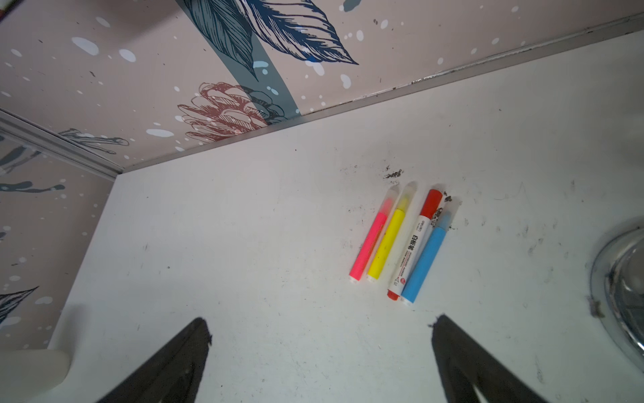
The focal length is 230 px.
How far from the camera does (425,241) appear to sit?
0.298 meters

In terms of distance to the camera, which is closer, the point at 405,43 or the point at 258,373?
the point at 258,373

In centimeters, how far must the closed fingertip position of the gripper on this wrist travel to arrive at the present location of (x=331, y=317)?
23.6

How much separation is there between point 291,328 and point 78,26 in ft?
1.820

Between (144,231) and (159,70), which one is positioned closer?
(159,70)

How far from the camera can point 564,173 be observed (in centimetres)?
27.0

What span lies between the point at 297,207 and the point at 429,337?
0.825ft

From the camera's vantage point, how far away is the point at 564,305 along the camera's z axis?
9.06 inches

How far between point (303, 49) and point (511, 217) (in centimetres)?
38.3

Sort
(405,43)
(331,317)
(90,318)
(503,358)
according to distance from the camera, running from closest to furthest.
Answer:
(503,358)
(331,317)
(405,43)
(90,318)

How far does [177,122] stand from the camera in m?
0.537

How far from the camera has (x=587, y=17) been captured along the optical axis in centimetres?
32.3

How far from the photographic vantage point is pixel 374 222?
323 mm

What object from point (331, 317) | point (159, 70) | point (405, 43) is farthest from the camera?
point (159, 70)

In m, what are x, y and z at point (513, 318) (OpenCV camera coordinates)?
(0.206, 0.118, 0.241)

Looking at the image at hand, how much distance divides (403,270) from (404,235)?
4.8 centimetres

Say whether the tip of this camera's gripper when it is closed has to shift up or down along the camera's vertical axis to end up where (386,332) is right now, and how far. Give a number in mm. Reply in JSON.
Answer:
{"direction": "down", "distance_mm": 102}

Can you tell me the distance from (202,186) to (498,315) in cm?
54.8

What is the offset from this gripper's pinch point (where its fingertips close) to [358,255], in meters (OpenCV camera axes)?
(0.052, 0.023, 0.220)

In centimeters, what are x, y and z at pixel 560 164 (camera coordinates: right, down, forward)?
(29.2, -3.9, 27.4)

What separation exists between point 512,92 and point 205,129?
606mm

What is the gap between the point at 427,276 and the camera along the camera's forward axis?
284 millimetres

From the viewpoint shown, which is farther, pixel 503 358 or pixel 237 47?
pixel 237 47

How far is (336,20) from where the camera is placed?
13.67 inches

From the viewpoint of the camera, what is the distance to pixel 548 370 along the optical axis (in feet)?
0.716

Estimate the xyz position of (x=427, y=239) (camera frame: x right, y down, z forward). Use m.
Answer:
(0.142, 0.049, 0.299)

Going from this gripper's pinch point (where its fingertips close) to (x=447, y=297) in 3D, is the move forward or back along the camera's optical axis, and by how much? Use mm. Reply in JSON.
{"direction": "forward", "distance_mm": 174}
